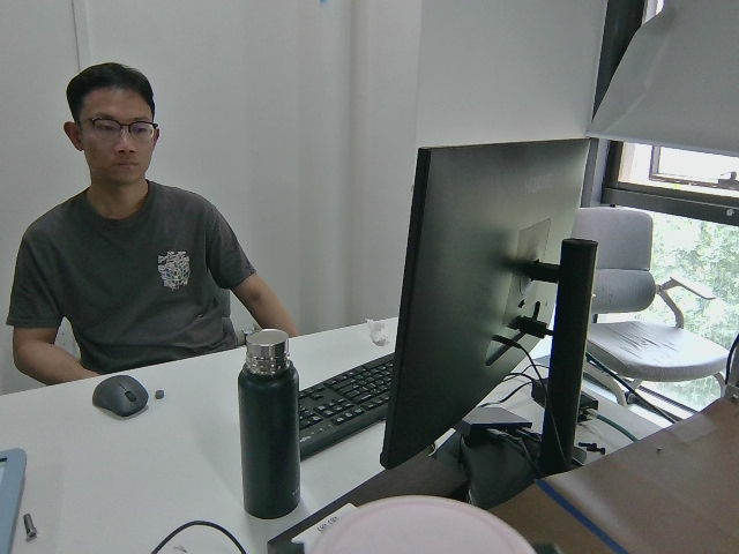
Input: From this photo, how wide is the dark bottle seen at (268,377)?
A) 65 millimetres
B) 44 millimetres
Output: A
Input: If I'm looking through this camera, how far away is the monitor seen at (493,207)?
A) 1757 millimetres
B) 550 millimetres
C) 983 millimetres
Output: B
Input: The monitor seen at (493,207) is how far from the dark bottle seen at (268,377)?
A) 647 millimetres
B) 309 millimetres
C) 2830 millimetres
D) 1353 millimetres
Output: B
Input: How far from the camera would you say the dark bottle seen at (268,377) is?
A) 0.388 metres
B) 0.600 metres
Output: B
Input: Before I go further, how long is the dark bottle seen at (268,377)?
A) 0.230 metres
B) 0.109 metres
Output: A
